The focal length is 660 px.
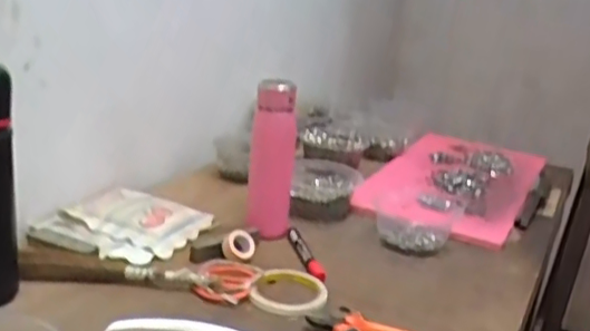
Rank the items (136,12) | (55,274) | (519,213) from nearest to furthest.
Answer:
(55,274)
(136,12)
(519,213)

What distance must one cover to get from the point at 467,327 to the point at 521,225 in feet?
1.338

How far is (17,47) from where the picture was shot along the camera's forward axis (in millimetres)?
847

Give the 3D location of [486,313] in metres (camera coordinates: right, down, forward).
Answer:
(0.227, 0.176, 0.785)

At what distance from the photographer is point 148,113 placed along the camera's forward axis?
1060 millimetres

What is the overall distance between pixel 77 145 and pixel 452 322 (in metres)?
0.574

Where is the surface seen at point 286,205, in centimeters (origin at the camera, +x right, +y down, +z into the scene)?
(-1.3, 6.1, 99.8)

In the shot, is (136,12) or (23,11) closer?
(23,11)

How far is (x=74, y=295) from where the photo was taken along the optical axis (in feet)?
2.507

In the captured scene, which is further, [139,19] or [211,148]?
[211,148]

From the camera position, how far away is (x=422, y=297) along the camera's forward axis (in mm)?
814

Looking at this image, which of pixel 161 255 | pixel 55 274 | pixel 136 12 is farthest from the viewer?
pixel 136 12

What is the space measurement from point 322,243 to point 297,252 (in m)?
0.043

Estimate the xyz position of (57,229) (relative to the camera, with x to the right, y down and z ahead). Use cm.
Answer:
(-31.3, 8.4, 87.1)

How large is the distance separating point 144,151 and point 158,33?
0.186 m

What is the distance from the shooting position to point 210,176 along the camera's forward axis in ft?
3.708

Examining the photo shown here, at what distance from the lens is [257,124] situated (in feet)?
3.018

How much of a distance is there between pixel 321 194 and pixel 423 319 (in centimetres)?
31.4

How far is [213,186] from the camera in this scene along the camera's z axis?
112.5cm

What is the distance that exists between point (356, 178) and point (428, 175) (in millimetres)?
244

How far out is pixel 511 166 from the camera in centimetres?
136.6

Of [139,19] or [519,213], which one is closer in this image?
[139,19]

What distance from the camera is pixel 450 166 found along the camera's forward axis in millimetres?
1358
